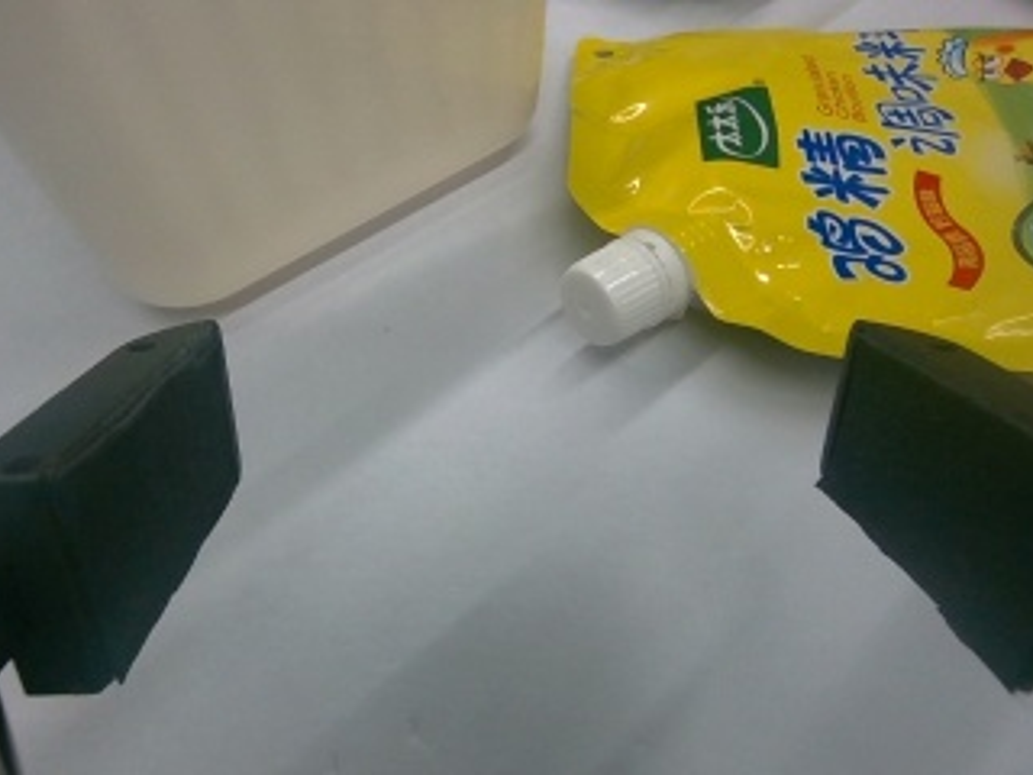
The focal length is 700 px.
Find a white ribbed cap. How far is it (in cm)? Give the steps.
Location: (627, 285)
Endpoints: (567, 310), (683, 262)
Size in the image = √((683 - 567)² + (310 - 262)²) = 126 px
Real size ≈ 2.7 cm
Distance = focal length × real size / size in the image = 700 × 2.7 / 126 = 15.0 cm
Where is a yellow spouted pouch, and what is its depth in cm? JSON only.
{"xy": [902, 179], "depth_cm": 17.3}
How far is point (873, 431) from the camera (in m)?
0.085
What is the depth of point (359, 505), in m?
0.146
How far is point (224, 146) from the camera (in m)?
0.148
